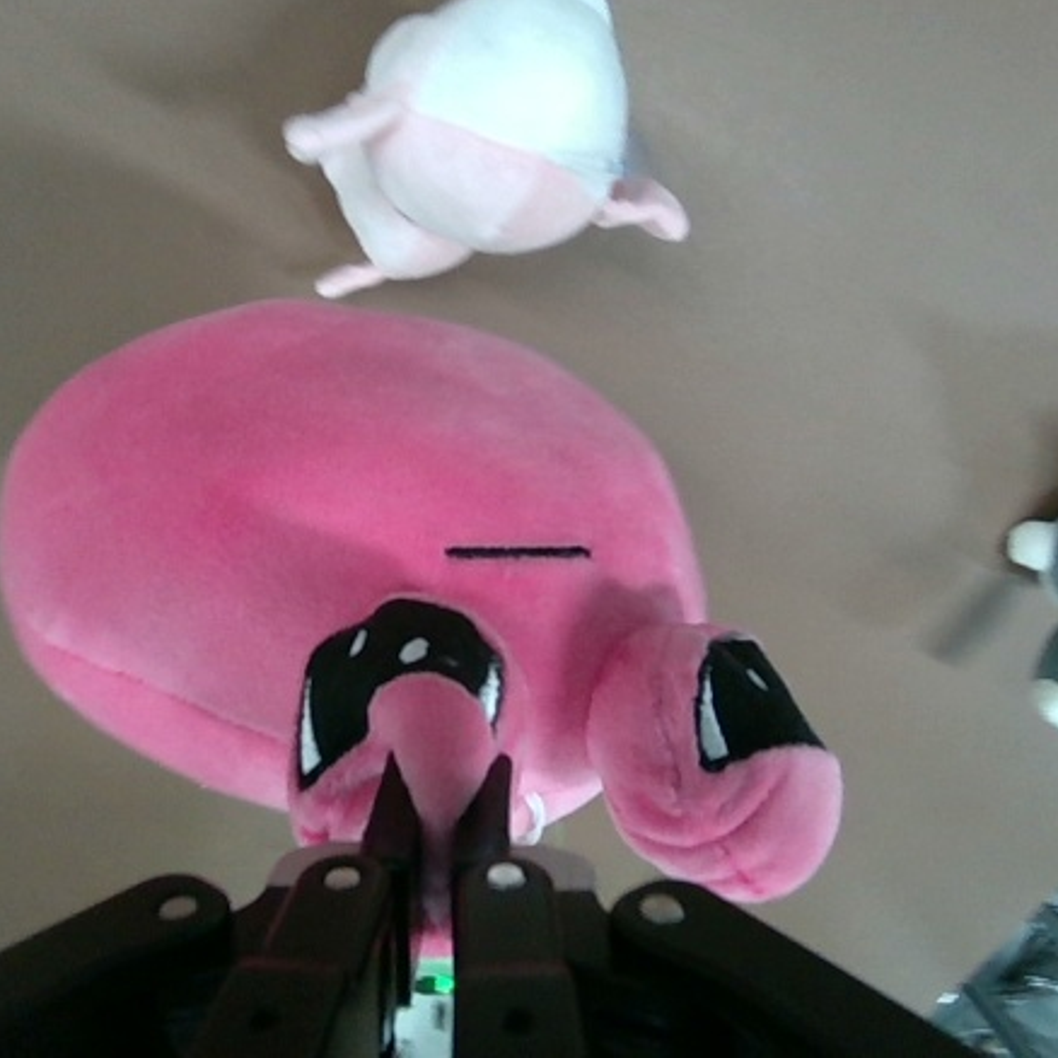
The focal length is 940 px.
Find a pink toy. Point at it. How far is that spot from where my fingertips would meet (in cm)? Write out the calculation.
Where the fingertips would meet: pixel (446, 842), depth ≈ 16.4 cm
Pink toy: pixel (479, 141), depth ≈ 33.5 cm
Forward = object depth - fingertip depth = 33.5 - 16.4 = 17.1 cm
Right of the fingertips ≈ 0.1 cm
Down from the fingertips ≈ -18.7 cm
Distance = √(forward² + right² + down²) = √(17.1² + 0.1² + (-18.7)²) = 25.3 cm
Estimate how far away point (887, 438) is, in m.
0.676
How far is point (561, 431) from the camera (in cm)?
22.5
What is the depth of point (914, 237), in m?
0.602
